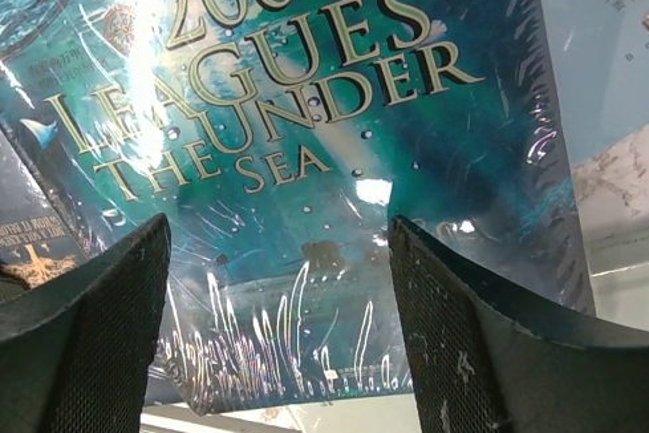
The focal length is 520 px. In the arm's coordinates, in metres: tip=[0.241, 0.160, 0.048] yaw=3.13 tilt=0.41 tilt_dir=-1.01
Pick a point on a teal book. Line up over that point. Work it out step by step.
Teal book: at (300, 73)
Where the gripper would land: (278, 222)
Error right in the image ~ 0.005 m
Error up in the image ~ 0.046 m
Image right, in the arm's axes = (cos(yaw), sin(yaw)) = (cos(3.13), sin(3.13)) = (-1.000, 0.012)
Image up, in the arm's axes = (-sin(yaw), cos(yaw)) = (-0.012, -1.000)
Move = error right * image right + error up * image up = 0.005 * (-1.000, 0.012) + 0.046 * (-0.012, -1.000) = (-0.006, -0.046) m
Goal = tip + move = (0.241, 0.160) + (-0.006, -0.046) = (0.235, 0.114) m
Distance to move = sqrt((-0.006)**2 + (-0.046)**2) = 0.046 m
Lined up already (within 0.02 m)? 0.046 >= 0.02, so no
